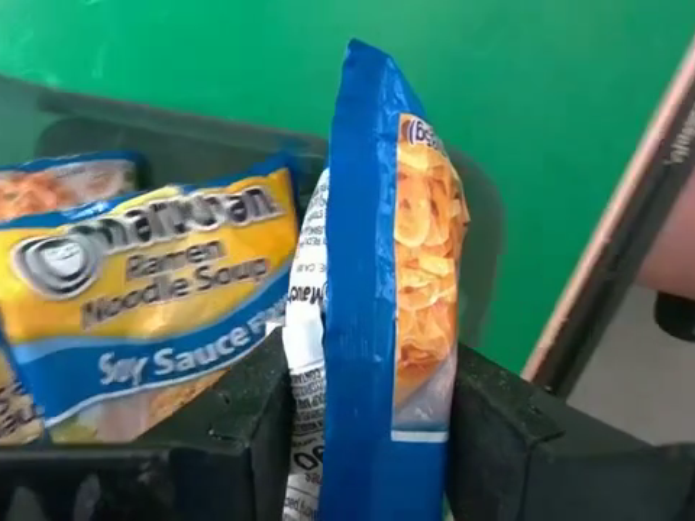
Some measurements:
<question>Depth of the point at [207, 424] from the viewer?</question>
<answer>About 6.1 centimetres from the camera.</answer>
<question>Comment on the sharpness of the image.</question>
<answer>Somewhat soft, with slight blur</answer>
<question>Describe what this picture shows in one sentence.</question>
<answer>A black gripper holds a blue and orange packet upright above a dark bin containing Maruchan ramen noodle soup packets, with a bright green surface behind it.</answer>
